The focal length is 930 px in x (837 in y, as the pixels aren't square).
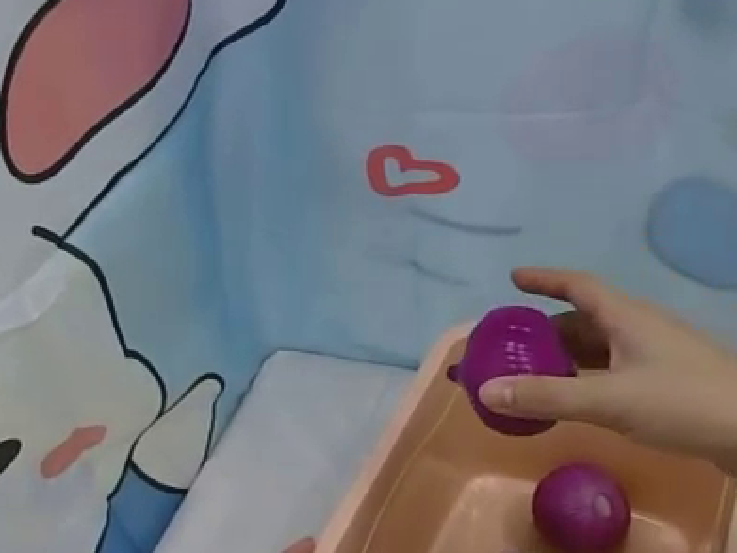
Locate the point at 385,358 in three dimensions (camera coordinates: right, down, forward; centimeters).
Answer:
(1.6, 9.0, 91.1)

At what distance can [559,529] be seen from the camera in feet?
2.19

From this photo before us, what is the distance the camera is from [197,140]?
677mm

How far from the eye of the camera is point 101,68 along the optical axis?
0.55 metres

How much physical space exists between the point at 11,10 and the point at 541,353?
35.1 cm

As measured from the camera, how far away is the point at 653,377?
42.1 cm

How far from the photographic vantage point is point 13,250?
1.677 ft

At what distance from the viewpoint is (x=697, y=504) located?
0.78 meters

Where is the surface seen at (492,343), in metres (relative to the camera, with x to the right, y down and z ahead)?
(0.064, 0.039, 0.483)

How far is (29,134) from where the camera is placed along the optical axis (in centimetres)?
52.1

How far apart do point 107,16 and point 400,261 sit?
0.33 m

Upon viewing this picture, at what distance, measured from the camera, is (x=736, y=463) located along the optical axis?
15.51 inches

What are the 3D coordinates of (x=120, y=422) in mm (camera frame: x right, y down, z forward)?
(-183, 120, 675)

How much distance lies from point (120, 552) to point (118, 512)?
3.5 centimetres

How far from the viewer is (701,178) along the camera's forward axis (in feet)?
2.11
